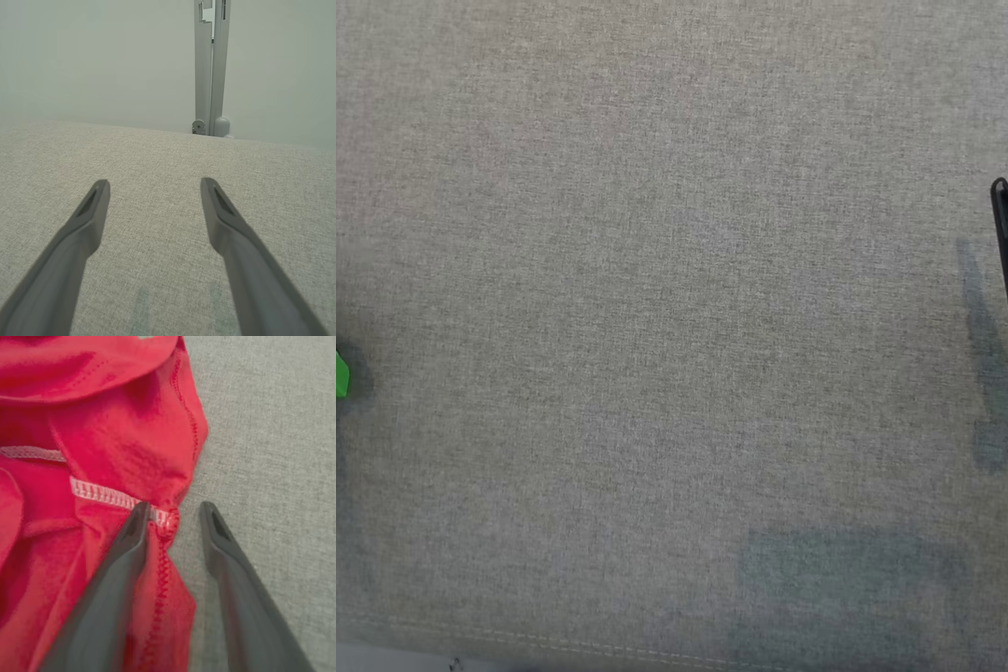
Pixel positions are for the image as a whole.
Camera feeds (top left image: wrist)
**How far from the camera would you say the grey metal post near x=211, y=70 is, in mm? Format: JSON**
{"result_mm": 558}

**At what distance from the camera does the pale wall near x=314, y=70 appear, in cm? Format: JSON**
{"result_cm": 49.1}

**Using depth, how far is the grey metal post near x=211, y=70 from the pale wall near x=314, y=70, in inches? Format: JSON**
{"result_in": 8.2}

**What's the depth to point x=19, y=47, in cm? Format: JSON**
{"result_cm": 68.5}

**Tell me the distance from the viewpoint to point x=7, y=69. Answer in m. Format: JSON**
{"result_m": 0.755}

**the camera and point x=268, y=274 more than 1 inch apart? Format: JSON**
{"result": true}

